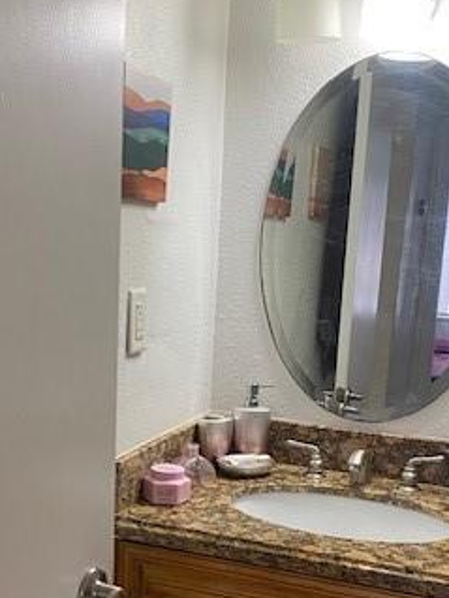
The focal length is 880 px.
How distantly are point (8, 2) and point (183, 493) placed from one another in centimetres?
107

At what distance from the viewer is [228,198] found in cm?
213

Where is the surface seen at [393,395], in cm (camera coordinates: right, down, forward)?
(38, 22, 201)

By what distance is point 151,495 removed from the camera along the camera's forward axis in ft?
5.66

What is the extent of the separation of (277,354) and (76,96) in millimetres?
1130

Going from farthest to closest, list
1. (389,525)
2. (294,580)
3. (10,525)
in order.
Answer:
(389,525), (294,580), (10,525)

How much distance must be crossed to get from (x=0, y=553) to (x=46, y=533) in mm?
97

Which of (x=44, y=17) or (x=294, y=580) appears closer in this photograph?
(x=44, y=17)

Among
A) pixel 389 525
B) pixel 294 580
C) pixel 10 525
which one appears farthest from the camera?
pixel 389 525

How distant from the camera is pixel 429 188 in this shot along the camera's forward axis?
1.97 metres

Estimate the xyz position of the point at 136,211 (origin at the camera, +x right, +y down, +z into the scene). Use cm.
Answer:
(-17, -17, 173)

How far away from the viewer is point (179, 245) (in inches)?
76.4

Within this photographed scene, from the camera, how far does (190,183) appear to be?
198 centimetres

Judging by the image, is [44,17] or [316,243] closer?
[44,17]

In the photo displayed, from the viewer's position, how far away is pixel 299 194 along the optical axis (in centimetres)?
207

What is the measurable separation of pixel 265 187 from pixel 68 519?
1.17 m

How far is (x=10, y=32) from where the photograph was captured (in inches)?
37.4

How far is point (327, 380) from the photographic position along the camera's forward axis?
206 cm

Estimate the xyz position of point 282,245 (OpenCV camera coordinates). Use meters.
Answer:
(0.13, -0.12, 2.09)

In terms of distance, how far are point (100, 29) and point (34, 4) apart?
16 cm

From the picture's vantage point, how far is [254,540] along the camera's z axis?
60.8 inches

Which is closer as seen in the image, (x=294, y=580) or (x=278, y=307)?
(x=294, y=580)

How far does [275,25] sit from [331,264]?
54 centimetres
